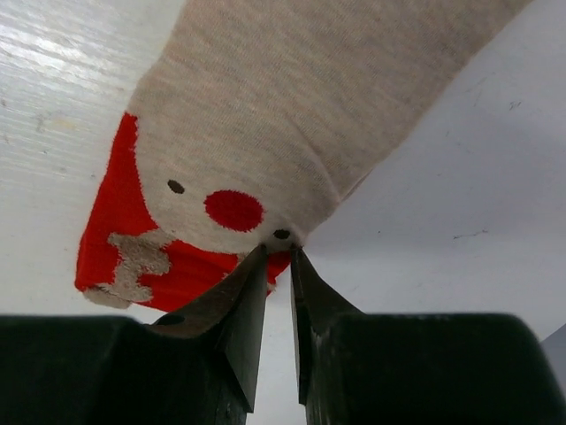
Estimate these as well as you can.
* **lens-to-beige sock at <292, 106> distance:** 10.5 centimeters
* **lens-to-pixel <319, 64> distance:** 10.0 centimeters
* **lens-to-pixel <155, 266> distance:** 13.9 centimeters
* **lens-to-pixel <28, 70> distance:** 10.3 centimeters
